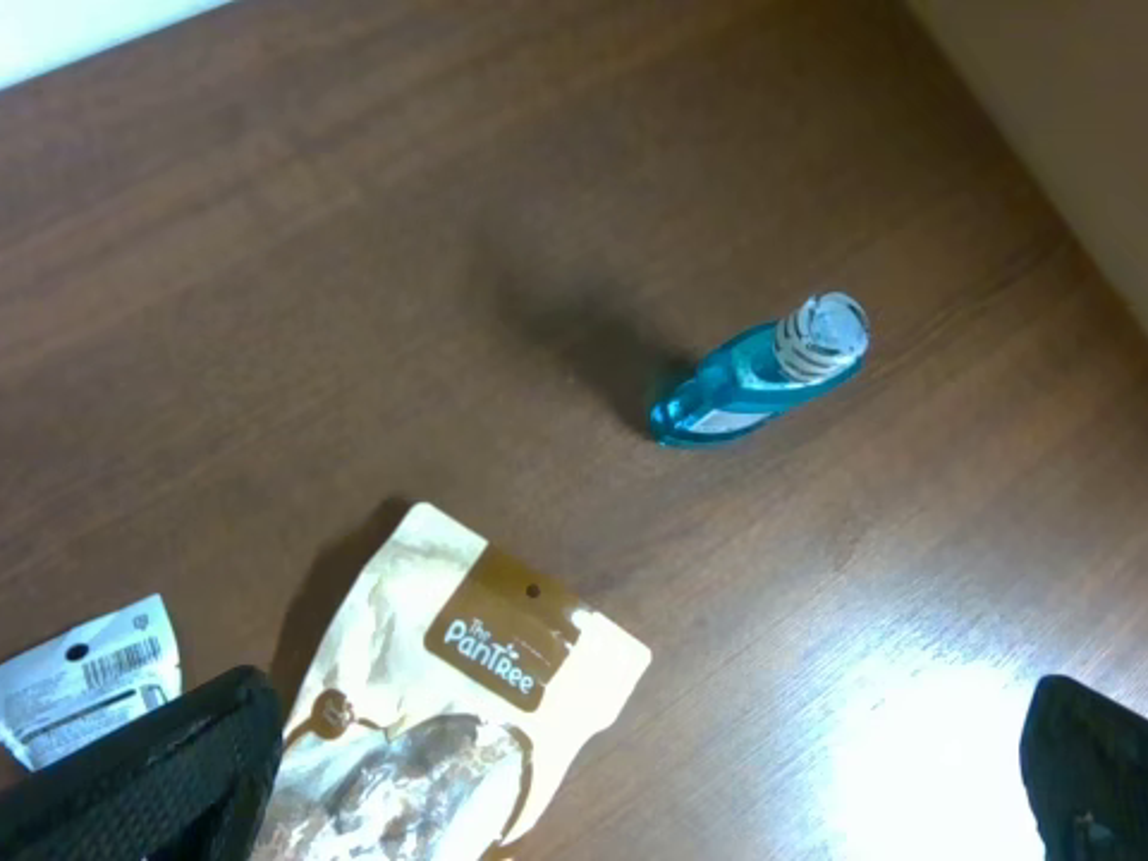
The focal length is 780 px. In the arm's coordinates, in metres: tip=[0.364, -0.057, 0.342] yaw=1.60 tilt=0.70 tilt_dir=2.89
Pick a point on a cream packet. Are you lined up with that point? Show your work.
Cream packet: pixel (472, 673)
Where the gripper would land, going straight down: (513, 638)
Gap right in the image ≈ -0.020 m
Gap up in the image ≈ -0.016 m
Image right, in the arm's axes = (cos(yaw), sin(yaw)) = (cos(1.60), sin(1.60)) = (-0.029, 1.000)
Image up, in the arm's axes = (-sin(yaw), cos(yaw)) = (-1.000, -0.029)
Move = gap right · image right + gap up · image up = -0.020 · (-0.029, 1.000) + (-0.016) · (-1.000, -0.029) = (0.017, -0.020) m
Goal = tip + move = (0.364, -0.057) + (0.017, -0.020) = (0.381, -0.077) m
Distance to move = √(0.017² + (-0.020)²) = 0.026 m
Lined up (within 0.02 m)? 0.026 ≥ 0.02, so no
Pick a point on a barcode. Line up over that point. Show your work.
Barcode: pixel (142, 654)
Where the gripper would land, going straight down: (513, 638)
Gap right in the image ≈ -0.179 m
Gap up in the image ≈ -0.008 m
Image right, in the arm's axes = (cos(yaw), sin(yaw)) = (cos(1.60), sin(1.60)) = (-0.029, 1.000)
Image up, in the arm's axes = (-sin(yaw), cos(yaw)) = (-1.000, -0.029)
Move = gap right · image right + gap up · image up = -0.179 · (-0.029, 1.000) + (-0.008) · (-1.000, -0.029) = (0.013, -0.179) m
Goal = tip + move = (0.364, -0.057) + (0.013, -0.179) = (0.377, -0.236) m
Distance to move = √(0.013² + (-0.179)²) = 0.179 m
Lined up to begin with (within 0.02 m)? 0.179 ≥ 0.02, so no
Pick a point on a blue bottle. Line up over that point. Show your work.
Blue bottle: pixel (790, 357)
Where the gripper would land, going straight down: (513, 638)
Gap right in the image ≈ 0.103 m
Gap up in the image ≈ 0.118 m
Image right, in the arm's axes = (cos(yaw), sin(yaw)) = (cos(1.60), sin(1.60)) = (-0.029, 1.000)
Image up, in the arm's axes = (-sin(yaw), cos(yaw)) = (-1.000, -0.029)
Move = gap right · image right + gap up · image up = 0.103 · (-0.029, 1.000) + 0.118 · (-1.000, -0.029) = (-0.121, 0.100) m
Goal = tip + move = (0.364, -0.057) + (-0.121, 0.100) = (0.243, 0.043) m
Distance to move = √((-0.121)² + 0.100²) = 0.157 m
Lined up to begin with (within 0.02 m)? 0.157 ≥ 0.02, so no
